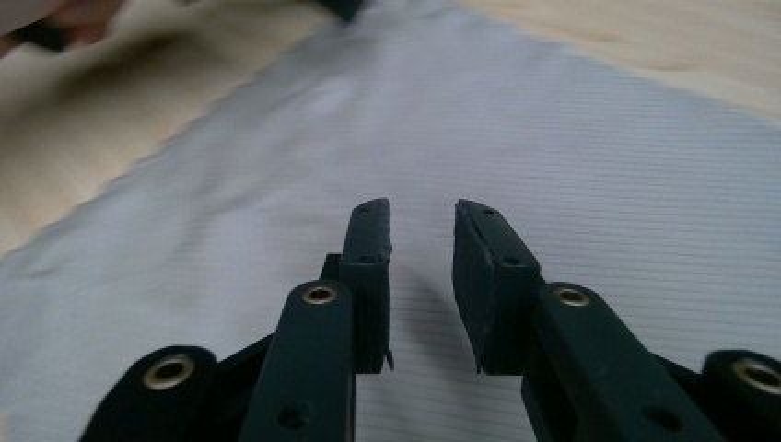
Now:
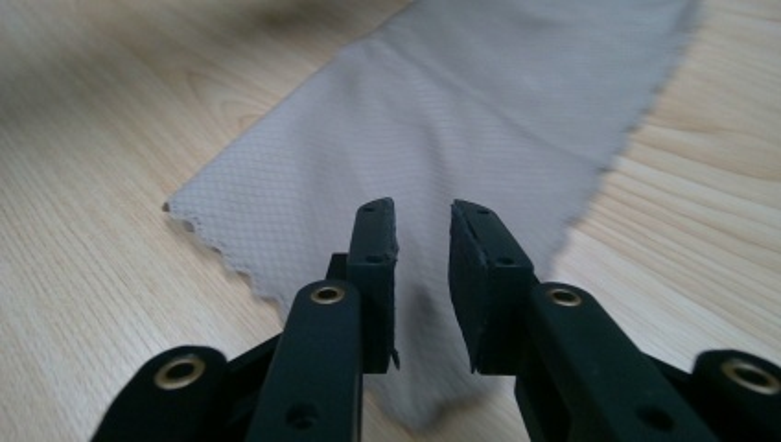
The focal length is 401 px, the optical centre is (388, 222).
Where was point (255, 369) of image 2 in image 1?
on the gripper
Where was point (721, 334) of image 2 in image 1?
out of view
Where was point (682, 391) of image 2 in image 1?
on the gripper
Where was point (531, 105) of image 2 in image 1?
hidden
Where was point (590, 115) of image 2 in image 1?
hidden
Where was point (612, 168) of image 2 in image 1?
hidden
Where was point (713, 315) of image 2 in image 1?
out of view
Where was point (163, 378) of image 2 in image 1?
on the gripper
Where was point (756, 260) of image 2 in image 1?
out of view
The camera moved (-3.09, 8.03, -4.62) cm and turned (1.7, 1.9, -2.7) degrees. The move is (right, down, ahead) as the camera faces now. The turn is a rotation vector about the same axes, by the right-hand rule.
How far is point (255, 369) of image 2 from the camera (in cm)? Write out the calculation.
In image 1: it moves with the camera, so can't triangulate
Estimated depth ≈ 6.8 cm
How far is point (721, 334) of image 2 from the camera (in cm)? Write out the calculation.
In image 1: out of view, so can't triangulate
Estimated depth ≈ 12.0 cm
